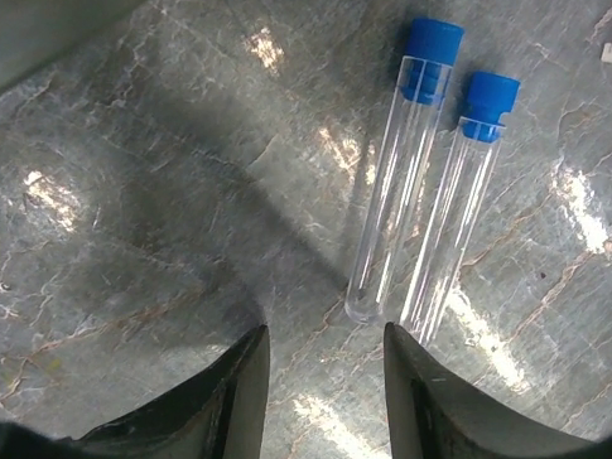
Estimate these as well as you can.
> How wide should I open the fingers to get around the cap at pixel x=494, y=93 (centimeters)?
1.1 cm
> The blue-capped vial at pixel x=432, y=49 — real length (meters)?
0.089 m
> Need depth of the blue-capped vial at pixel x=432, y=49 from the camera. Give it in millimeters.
118 mm
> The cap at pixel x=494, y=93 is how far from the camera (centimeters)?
12.8 cm
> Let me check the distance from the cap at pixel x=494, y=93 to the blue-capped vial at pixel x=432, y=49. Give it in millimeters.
22 mm
